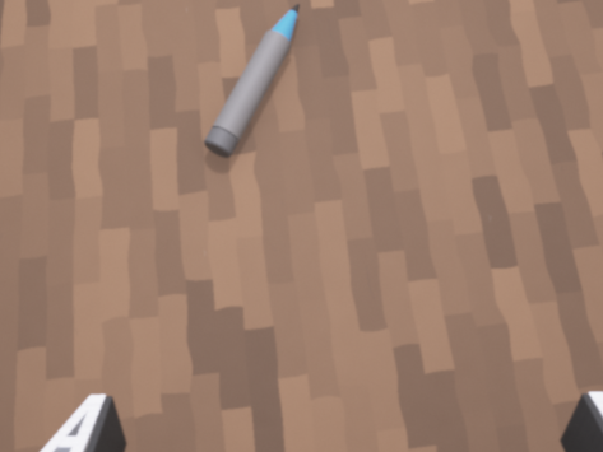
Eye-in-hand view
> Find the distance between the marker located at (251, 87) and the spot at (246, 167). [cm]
5
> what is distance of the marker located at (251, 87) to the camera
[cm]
31
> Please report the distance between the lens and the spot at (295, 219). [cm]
30
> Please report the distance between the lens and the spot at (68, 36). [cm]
34
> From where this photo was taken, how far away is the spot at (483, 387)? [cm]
27
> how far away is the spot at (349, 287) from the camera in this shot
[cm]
29
